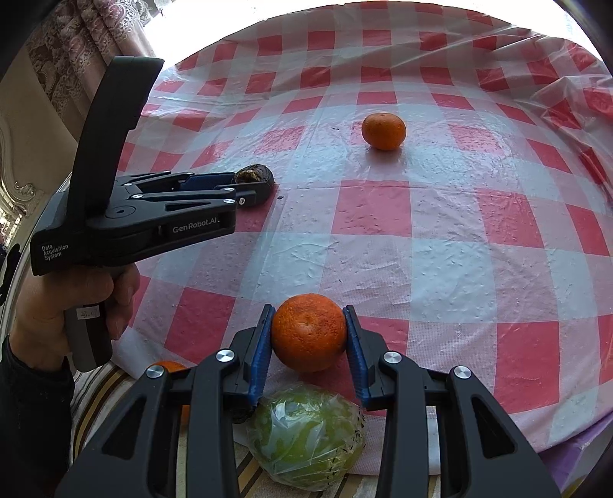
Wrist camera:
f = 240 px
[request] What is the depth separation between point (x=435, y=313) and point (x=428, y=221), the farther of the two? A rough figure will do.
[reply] 32 mm.
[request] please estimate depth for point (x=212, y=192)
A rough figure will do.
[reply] 139 mm.
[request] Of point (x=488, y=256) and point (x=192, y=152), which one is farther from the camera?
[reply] Point (x=192, y=152).
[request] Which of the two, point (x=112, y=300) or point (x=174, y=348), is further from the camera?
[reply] Point (x=174, y=348).
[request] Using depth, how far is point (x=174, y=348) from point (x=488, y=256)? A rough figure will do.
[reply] 235 mm.
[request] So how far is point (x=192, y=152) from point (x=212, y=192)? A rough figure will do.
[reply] 264 mm.
